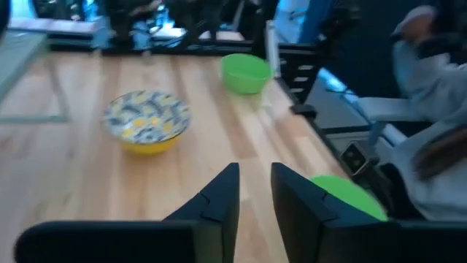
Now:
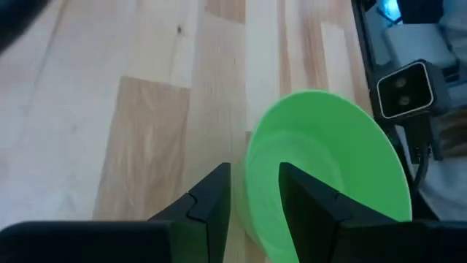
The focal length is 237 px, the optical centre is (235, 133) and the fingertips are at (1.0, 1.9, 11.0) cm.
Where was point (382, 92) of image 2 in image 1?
[345, 162]
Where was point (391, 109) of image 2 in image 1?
[354, 168]
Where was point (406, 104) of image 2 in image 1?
[359, 164]
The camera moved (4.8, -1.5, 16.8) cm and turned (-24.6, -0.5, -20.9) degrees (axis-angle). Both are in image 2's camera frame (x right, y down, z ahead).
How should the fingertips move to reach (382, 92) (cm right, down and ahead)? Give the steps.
Match in image 1: (345, 162)
Lens distortion: small
With the camera's turn undone = (345, 162) rotated by (24.6, 0.5, 20.9) degrees = (349, 99)
Disparity in x = 349 − 382 = -33 px
Pixels from centre = 349 − 235 = 114 px
Depth = (focal length × move right − pixels from centre × move ahead) / disparity = (237 × 4.8 − 114 × 16.8) / (-33) = (1137.6 − 1915.2) / (-33) = -777.6 / (-33) = 23.6 cm
Right of the camera ≈ 14.9 cm
Down from the camera ≈ -4.2 cm
Offset = (right, down, depth) − fingertips = (14.9, -4.2, 23.6) − (1.0, 1.9, 11.0) = (13.9, -6.1, 12.6) cm
Between the fingers? no
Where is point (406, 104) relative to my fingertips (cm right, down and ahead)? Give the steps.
Match in image 1: (359, 164)
Lens distortion: small
With the camera's turn undone = (359, 164) rotated by (24.6, 0.5, 20.9) degrees = (360, 106)
Disparity in x = 360 − 406 = -46 px
Pixels from centre = 360 − 235 = 125 px
Depth = (focal length × move right − pixels from centre × move ahead) / disparity = (237 × 4.8 − 125 × 16.8) / (-46) = (1137.6 − 2100) / (-46) = -962.4 / (-46) = 20.9 cm
Right of the camera ≈ 15.3 cm
Down from the camera ≈ -2.6 cm
Offset = (right, down, depth) − fingertips = (15.3, -2.6, 20.9) − (1.0, 1.9, 11.0) = (14.3, -4.5, 9.9) cm
Between the fingers? no
